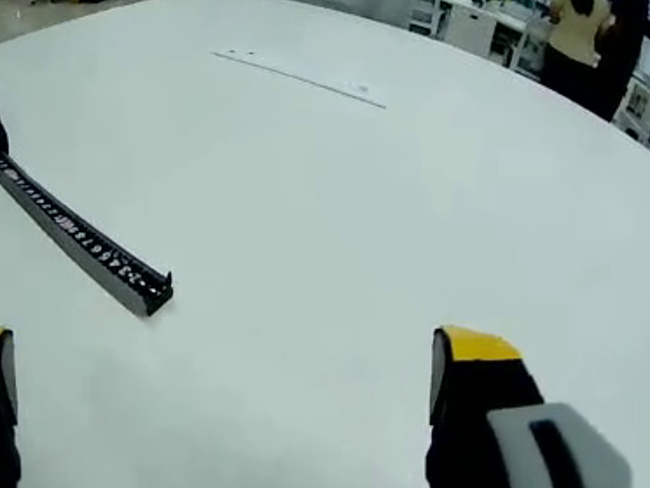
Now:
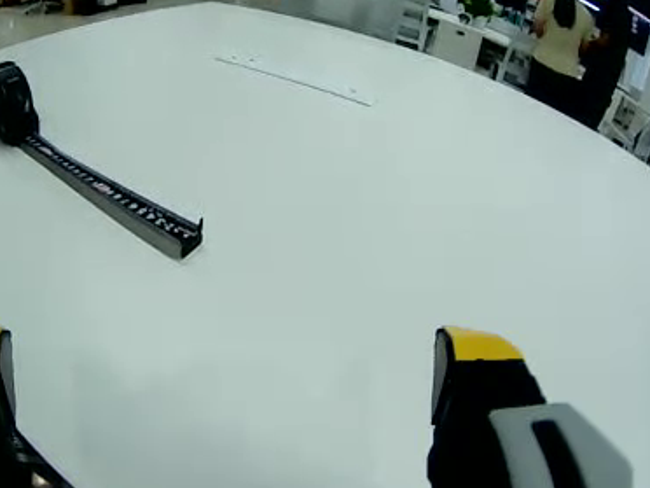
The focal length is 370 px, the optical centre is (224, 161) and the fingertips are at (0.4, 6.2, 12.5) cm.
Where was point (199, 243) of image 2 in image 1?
[168, 298]
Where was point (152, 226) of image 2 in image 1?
[116, 276]
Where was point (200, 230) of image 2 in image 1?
[169, 283]
